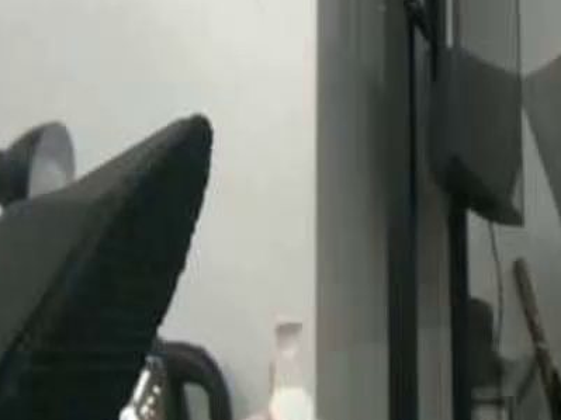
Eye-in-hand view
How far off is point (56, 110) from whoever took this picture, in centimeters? Roughly 119.1 cm from the viewpoint.
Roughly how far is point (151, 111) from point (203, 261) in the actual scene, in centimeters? It comes to 20.0 cm.
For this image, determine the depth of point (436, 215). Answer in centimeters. Somewhere near 152.6 cm.
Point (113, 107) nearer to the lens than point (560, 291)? Yes.
